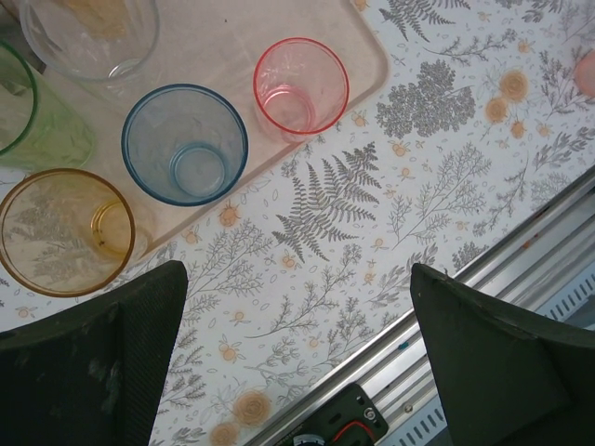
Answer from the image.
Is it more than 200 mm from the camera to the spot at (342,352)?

Yes.

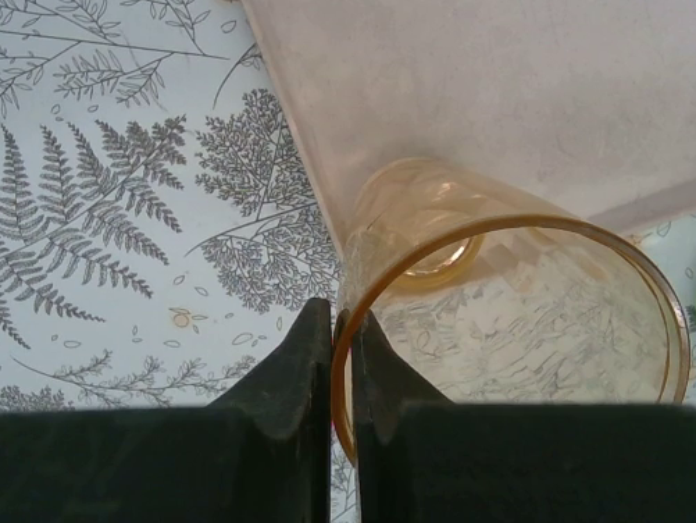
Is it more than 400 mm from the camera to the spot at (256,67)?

No.

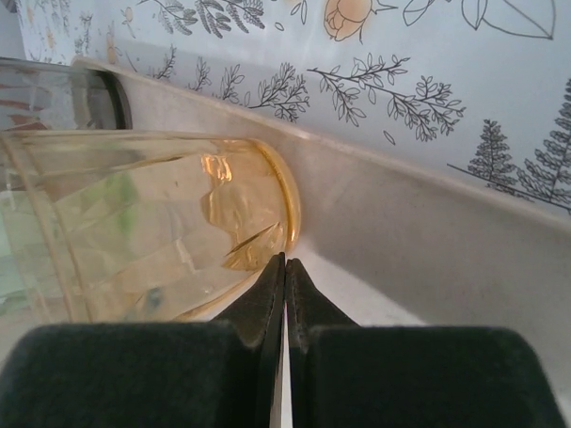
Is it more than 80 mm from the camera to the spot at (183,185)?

Yes.

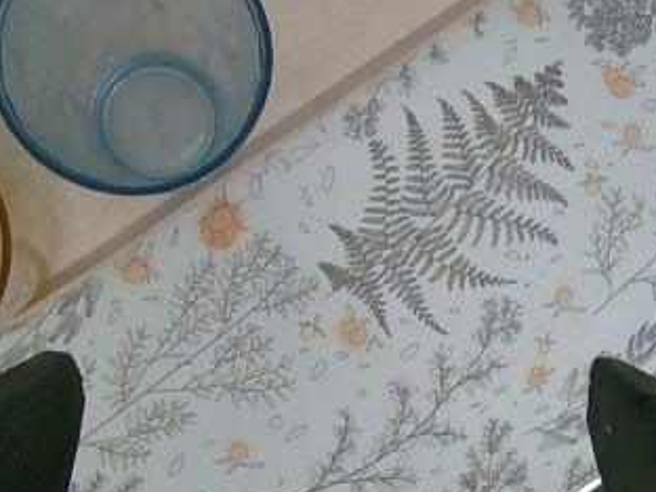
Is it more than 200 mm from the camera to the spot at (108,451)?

Yes.

